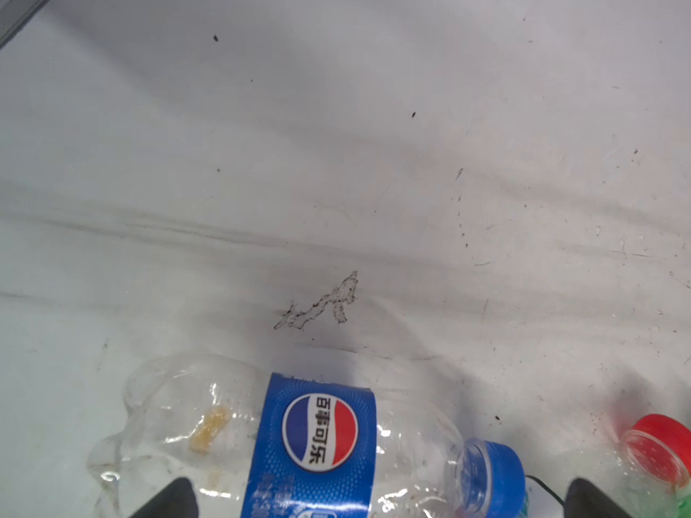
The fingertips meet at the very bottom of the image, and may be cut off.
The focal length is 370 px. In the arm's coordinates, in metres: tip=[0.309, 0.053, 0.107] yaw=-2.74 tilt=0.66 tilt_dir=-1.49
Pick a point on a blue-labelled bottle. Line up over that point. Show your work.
Blue-labelled bottle: at (312, 457)
Spot straight below the gripper: (356, 464)
Gap right in the image ≈ -0.015 m
Gap up in the image ≈ 0.002 m
Image right, in the arm's axes = (cos(yaw), sin(yaw)) = (cos(-2.74), sin(-2.74)) = (-0.920, -0.391)
Image up, in the arm's axes = (-sin(yaw), cos(yaw)) = (0.391, -0.920)
Move = gap right × image right + gap up × image up = -0.015 × (-0.920, -0.391) + 0.002 × (0.391, -0.920) = (0.015, 0.004) m
New position = tip + move = (0.309, 0.053) + (0.015, 0.004) = (0.324, 0.057) m
Distance to move = √(0.015² + 0.004²) = 0.016 m
Already lined up (within 0.02 m)? 0.016 < 0.02, so yes
